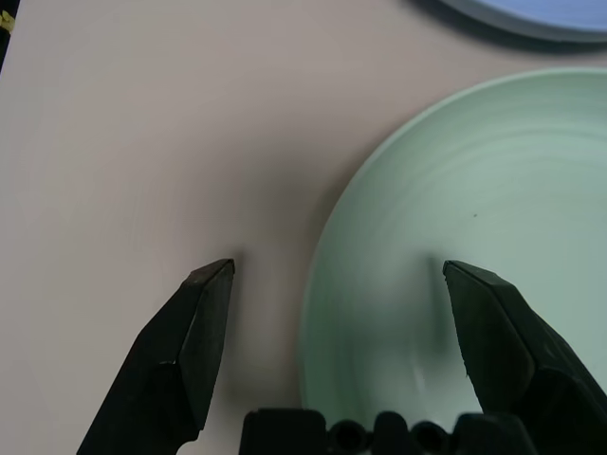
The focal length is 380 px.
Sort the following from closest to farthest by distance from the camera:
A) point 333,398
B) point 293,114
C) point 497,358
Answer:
point 497,358
point 333,398
point 293,114

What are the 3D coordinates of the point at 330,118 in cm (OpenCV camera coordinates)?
(1.1, -4.7, 15.8)

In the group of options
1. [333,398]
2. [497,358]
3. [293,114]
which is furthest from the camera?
[293,114]

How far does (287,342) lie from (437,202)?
3.20 inches

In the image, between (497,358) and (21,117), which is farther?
(21,117)

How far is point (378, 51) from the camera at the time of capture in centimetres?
16.3

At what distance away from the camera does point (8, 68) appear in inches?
6.59

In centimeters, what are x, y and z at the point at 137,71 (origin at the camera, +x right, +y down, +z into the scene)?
(-7.5, -7.1, 16.5)

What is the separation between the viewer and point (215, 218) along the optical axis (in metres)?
0.151

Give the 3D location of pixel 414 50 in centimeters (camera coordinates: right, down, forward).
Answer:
(4.8, -7.9, 16.2)

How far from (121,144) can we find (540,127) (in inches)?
6.98

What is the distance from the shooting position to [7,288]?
149 millimetres

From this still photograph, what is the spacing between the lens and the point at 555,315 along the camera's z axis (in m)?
0.141

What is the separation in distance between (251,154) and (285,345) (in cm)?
7.8

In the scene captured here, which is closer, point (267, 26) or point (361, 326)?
point (361, 326)

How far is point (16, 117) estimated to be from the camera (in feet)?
0.536

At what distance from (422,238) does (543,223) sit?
49 millimetres

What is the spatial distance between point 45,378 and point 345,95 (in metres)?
0.166

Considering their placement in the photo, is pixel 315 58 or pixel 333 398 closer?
pixel 333 398

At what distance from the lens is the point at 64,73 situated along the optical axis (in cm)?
16.6

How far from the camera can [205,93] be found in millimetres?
162

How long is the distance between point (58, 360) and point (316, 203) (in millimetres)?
118

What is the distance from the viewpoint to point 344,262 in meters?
0.146
